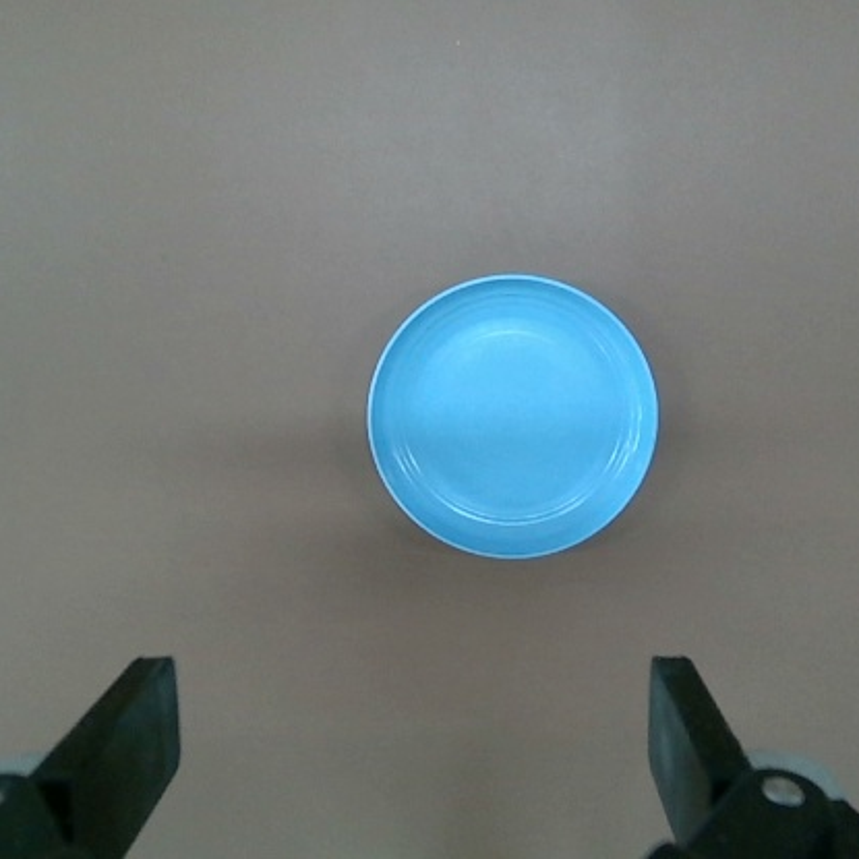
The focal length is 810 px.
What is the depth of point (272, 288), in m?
0.564
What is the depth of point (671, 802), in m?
0.131
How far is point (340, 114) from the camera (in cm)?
54.7
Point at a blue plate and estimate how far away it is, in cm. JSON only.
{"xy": [512, 402], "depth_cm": 56.4}
